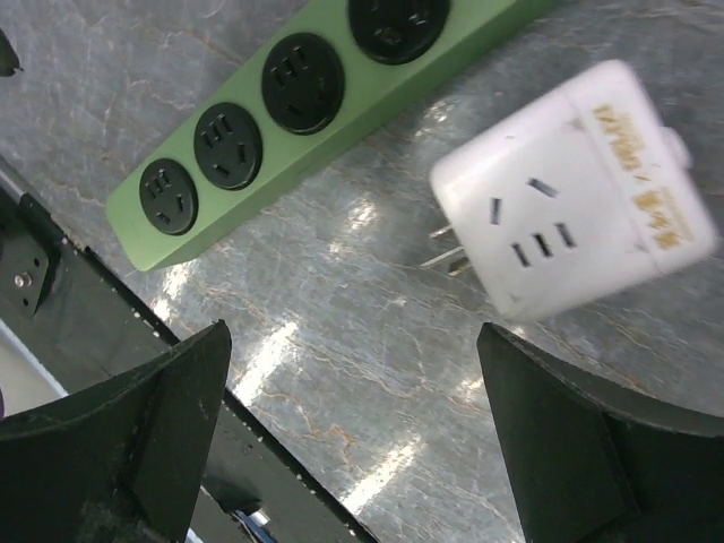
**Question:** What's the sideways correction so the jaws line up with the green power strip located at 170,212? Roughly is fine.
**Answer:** left: 3 inches

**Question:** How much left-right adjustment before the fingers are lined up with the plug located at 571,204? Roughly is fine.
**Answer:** right: 2 inches

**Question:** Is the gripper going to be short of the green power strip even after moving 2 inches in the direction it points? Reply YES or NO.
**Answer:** YES

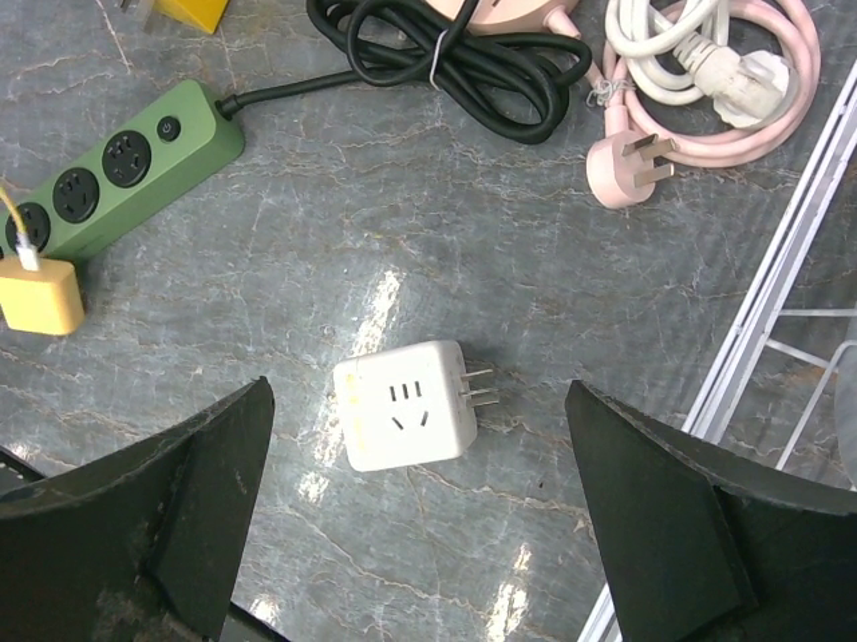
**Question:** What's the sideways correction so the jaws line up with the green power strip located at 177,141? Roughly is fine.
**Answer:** left: 6 inches

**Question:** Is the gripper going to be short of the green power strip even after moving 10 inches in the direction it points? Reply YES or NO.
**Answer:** NO

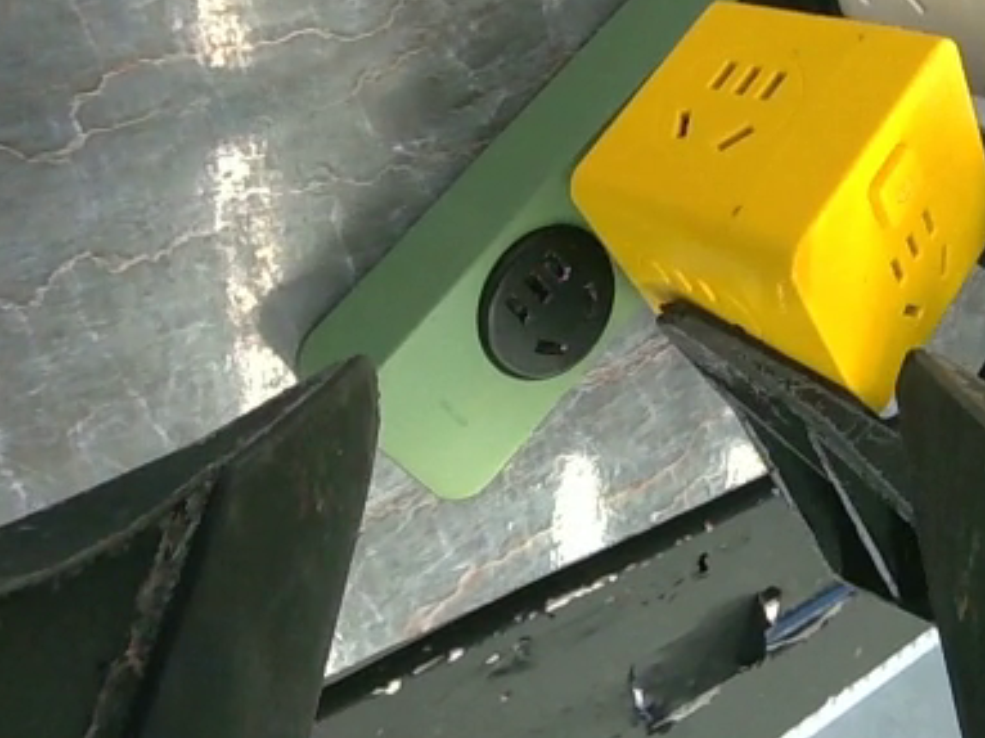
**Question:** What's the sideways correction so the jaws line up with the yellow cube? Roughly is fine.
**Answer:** right: 1 inch

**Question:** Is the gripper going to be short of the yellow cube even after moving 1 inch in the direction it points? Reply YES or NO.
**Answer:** YES

